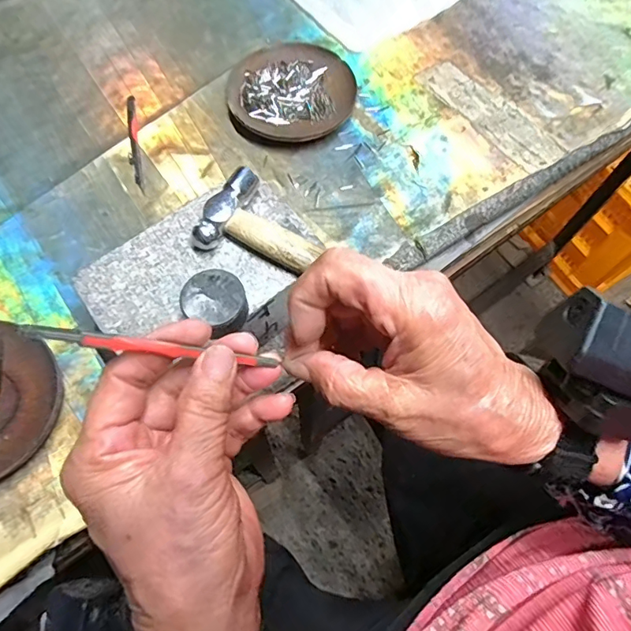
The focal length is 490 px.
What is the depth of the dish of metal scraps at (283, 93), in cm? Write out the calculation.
Opposite edges: (225, 93), (357, 93)
Actual size ≈ 12.2 cm
Size in pixels = 357 - 225 = 132 px
Distance from the camera = focal length * actual size / size in pixels = 490 * 12.2 / 132 = 45.3 cm
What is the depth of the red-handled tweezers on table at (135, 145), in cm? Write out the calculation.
Opposite edges: (131, 95), (141, 192)
Actual size ≈ 8.6 cm
Size in pixels = sqrt((141 - 131)^2 + (192 - 95)^2) = 98 px
Distance from the camera = focal length * actual size / size in pixels = 490 * 8.6 / 98 = 43.0 cm
